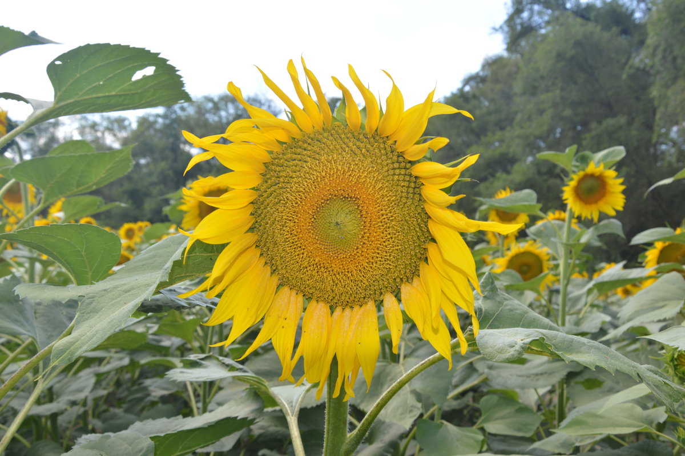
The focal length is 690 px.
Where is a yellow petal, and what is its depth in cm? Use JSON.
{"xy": [367, 342], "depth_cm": 62.8}
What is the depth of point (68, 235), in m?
0.669
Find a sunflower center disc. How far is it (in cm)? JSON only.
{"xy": [341, 217], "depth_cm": 66.2}
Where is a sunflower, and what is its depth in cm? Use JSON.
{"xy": [335, 230], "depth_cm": 66.3}
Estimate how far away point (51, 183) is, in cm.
87.6
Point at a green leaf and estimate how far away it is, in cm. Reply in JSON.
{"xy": [108, 298], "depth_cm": 56.1}
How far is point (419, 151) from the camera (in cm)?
61.2
